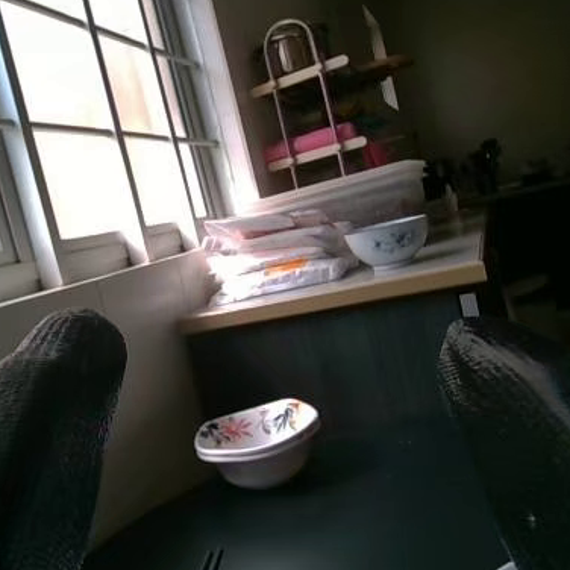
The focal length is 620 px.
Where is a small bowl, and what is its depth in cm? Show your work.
Location: (387, 244)
Endpoints: (355, 253), (426, 236)
Size in the image = sqrt((426 - 355)**2 + (253 - 236)**2) = 73 px
Actual size ~ 9.5 cm
Depth = focal length * actual size / size in the image = 620 * 9.5 / 73 = 80.7 cm
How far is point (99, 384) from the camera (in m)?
0.09
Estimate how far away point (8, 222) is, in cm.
72.0
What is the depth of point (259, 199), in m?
1.18
